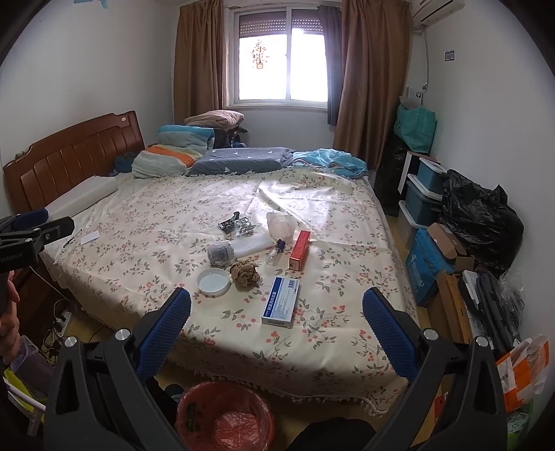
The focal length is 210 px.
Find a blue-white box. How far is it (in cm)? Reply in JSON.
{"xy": [281, 305], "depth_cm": 46.7}
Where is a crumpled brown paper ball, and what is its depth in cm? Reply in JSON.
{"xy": [245, 273], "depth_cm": 51.9}
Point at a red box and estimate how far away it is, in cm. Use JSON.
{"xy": [300, 250], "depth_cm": 60.4}
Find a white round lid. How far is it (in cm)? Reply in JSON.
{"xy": [213, 281], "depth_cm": 55.6}
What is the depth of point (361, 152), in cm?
207.2
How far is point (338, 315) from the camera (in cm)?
46.3
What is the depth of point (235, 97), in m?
2.220
